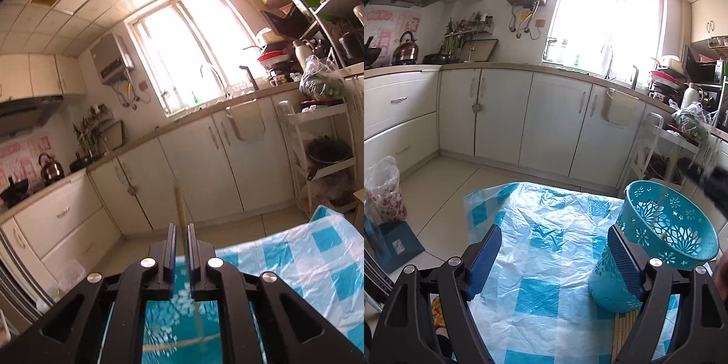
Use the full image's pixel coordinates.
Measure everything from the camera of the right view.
direct distance the blue-checked plastic sheet located at [543, 252]–the teal openwork basket located at [670, 232]: 19.8 cm
depth of the teal openwork basket located at [670, 232]: 19.1 cm
the blue-checked plastic sheet located at [543, 252] observed depth: 26.0 cm
the spot at [653, 192] distance from viewpoint: 19.8 cm
real distance the spot at [479, 91] to the spot at [592, 79]: 73.3 cm
depth reading for the spot at [479, 91]: 99.3 cm
the spot at [592, 79] distance to camera: 88.0 cm
